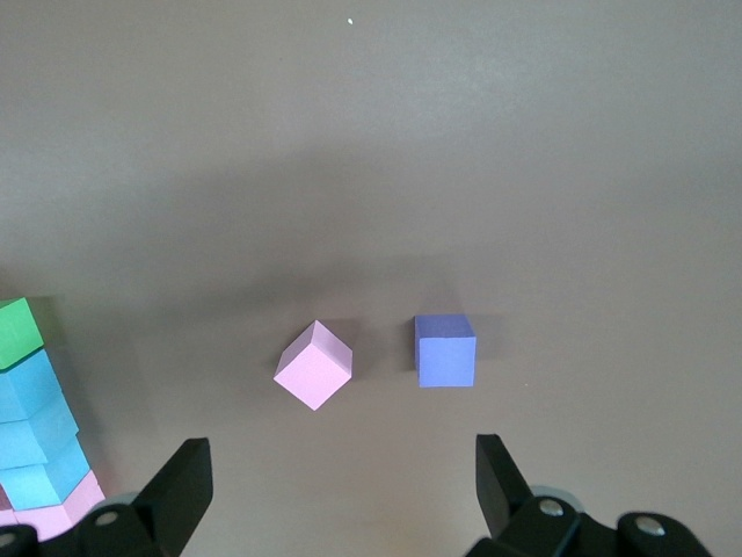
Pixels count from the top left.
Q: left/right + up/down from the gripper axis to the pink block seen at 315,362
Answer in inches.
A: Shift 1.9 in left and 2.5 in down.
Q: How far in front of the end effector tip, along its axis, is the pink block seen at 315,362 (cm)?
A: About 30.7 cm.
